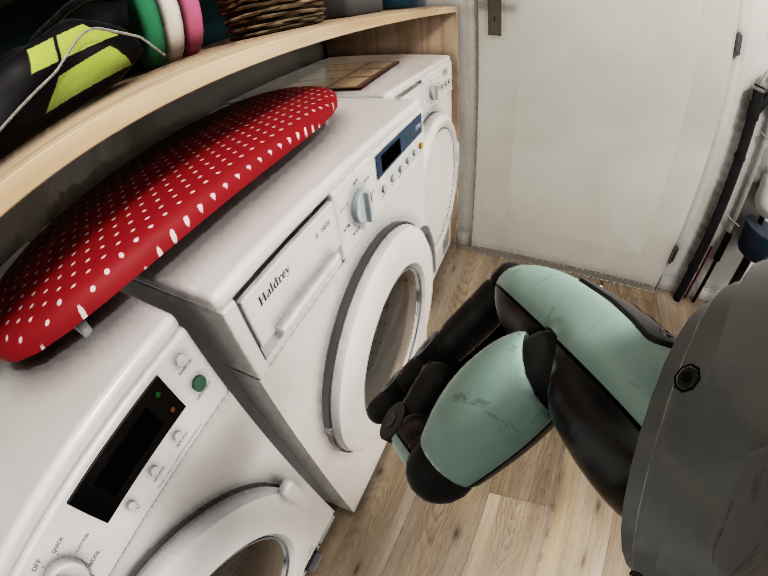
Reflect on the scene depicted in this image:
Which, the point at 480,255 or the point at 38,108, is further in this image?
the point at 480,255

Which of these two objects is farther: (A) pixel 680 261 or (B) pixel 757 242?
(A) pixel 680 261

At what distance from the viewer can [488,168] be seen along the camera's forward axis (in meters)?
1.375

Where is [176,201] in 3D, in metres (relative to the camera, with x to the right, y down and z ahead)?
(-0.217, -0.090, 0.343)

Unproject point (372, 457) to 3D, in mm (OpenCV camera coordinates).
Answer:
(-31, 454, 933)

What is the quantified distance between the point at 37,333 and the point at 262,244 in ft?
0.807

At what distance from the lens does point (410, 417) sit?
11.0 centimetres

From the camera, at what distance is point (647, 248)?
128.0cm

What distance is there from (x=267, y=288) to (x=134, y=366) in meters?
0.159

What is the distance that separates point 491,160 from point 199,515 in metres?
1.404

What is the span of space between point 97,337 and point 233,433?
205mm

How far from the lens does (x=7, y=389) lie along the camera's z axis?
0.242 metres

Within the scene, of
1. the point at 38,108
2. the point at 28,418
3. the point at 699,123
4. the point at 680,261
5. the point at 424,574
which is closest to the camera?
the point at 28,418

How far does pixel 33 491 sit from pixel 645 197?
1.681 metres

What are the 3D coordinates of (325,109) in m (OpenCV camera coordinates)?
(-0.091, -0.279, 0.536)

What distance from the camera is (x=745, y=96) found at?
72.3cm

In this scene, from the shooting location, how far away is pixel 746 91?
2.328 ft

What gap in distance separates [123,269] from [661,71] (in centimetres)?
143.7

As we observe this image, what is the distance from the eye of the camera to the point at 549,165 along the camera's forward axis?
4.123 ft

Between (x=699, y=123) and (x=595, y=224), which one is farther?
(x=595, y=224)

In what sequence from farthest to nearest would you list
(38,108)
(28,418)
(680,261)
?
(680,261) > (38,108) > (28,418)

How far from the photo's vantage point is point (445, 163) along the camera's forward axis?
3.902 ft

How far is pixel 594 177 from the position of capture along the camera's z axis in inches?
47.42
